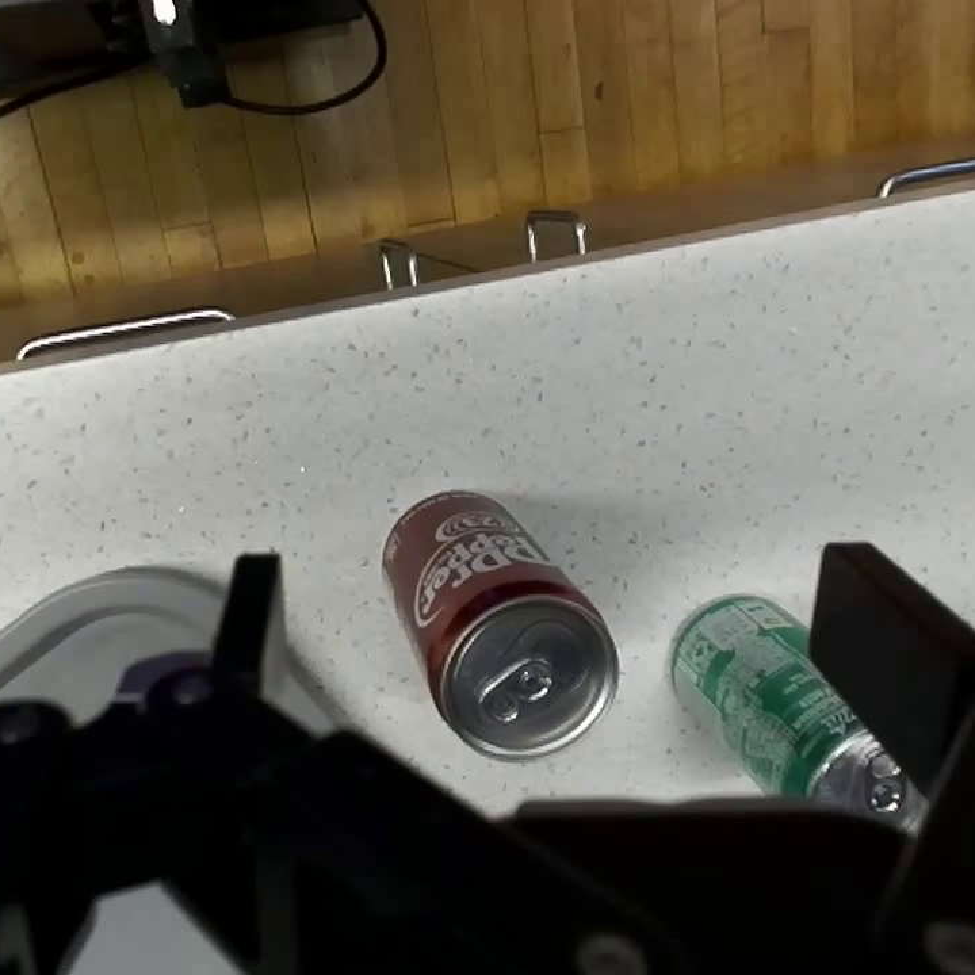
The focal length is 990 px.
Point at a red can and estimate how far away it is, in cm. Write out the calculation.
Location: (508, 631)
Edges: (422, 658), (571, 584)
Size in pixels = √((571 - 422)² + (658 - 584)²) = 166 px
Actual size ≈ 4.9 cm
Distance = focal length · actual size / size in pixels = 990 · 4.9 / 166 = 29.2 cm
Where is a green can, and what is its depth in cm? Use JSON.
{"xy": [754, 692], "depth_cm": 35.2}
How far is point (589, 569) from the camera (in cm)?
39.9
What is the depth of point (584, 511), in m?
0.392
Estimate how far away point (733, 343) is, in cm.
38.3
